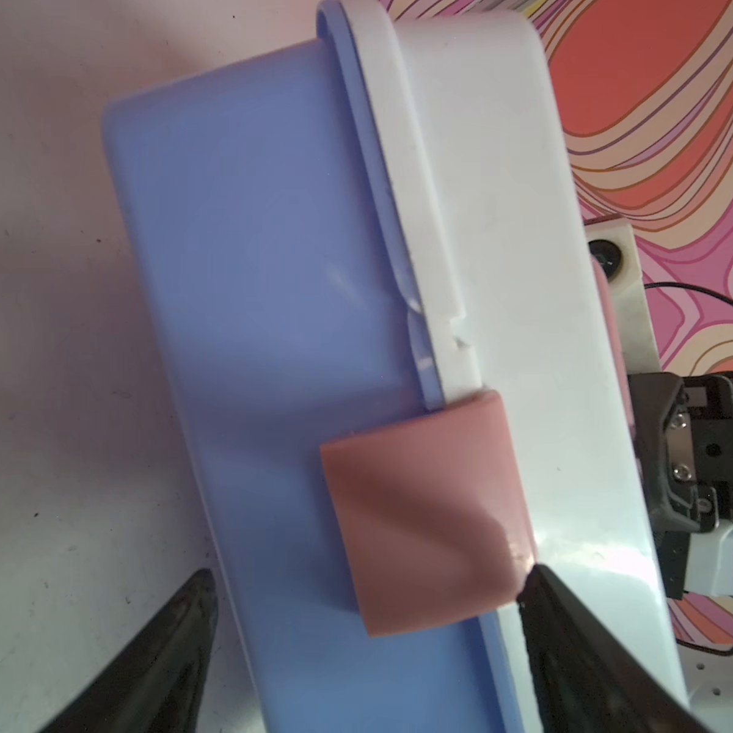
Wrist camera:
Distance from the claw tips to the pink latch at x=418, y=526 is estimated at 0.02 m.
